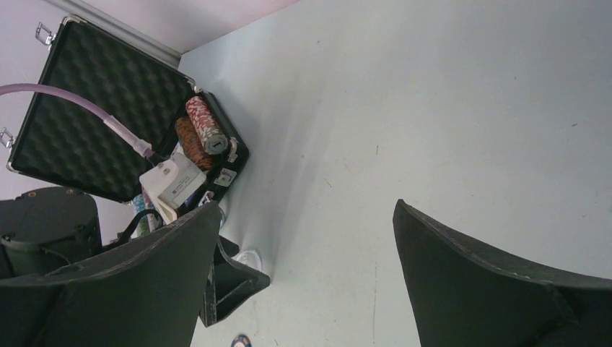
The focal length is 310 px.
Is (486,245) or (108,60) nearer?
(486,245)

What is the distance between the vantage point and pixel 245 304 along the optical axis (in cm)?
38.8

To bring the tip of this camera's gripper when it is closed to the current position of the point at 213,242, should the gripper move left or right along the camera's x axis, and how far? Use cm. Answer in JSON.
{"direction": "left", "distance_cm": 4.1}

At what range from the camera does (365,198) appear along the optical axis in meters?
0.308

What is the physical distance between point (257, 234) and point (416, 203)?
217mm

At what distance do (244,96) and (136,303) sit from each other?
476mm

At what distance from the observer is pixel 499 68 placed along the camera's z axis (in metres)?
0.253

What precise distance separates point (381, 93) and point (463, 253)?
266 millimetres

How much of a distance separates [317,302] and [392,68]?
25.4cm

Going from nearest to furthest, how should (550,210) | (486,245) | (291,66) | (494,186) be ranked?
(486,245), (550,210), (494,186), (291,66)

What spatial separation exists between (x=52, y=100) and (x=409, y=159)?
575mm

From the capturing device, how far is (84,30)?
18.76 inches

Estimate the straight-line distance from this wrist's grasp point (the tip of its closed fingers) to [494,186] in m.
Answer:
0.165

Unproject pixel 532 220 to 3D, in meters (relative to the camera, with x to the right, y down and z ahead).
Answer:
(0.154, 0.032, 0.212)

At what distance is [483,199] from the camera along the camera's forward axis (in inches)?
9.30

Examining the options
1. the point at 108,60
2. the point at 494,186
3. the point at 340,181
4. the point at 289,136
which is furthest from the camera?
the point at 108,60

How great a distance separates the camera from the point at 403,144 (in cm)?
29.6

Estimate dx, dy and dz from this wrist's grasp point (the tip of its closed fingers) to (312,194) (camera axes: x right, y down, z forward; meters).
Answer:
(0.006, 0.007, 0.209)

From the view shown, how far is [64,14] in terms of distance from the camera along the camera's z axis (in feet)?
2.186

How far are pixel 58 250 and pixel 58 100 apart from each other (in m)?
0.433

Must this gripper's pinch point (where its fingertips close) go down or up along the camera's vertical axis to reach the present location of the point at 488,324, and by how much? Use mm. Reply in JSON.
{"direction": "down", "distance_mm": 19}

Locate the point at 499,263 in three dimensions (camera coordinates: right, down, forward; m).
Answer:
(0.048, 0.023, 0.078)

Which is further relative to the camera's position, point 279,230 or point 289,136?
point 289,136

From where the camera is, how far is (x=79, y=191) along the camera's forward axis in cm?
23.5

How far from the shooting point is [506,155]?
0.233 meters

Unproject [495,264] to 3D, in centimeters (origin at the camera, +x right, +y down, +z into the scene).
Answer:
(4.7, 2.3, 7.7)

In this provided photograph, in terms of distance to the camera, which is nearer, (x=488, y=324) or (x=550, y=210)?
(x=488, y=324)
